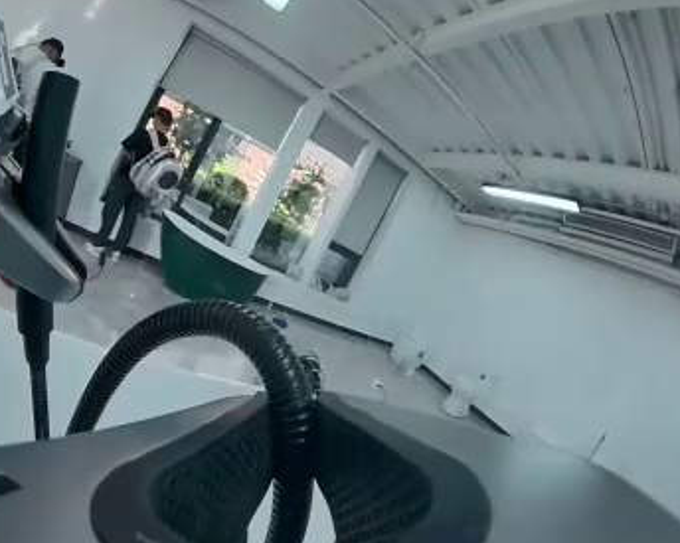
The surface at (x=416, y=251) and the surface at (x=133, y=8): which one is nearer to the camera?
The surface at (x=133, y=8)
Distance of the surface at (x=499, y=309) from the lens in m? A rough figure will do.
~4.0 metres
The surface at (x=410, y=77) closer than the surface at (x=390, y=378)?
Yes
Depth reading at the surface at (x=530, y=399) in m? A rough figure will do.
~3.3 metres
Estimate the distance from the camera to the surface at (x=289, y=184). In m, please. A rough figure will do.
~3.6 metres
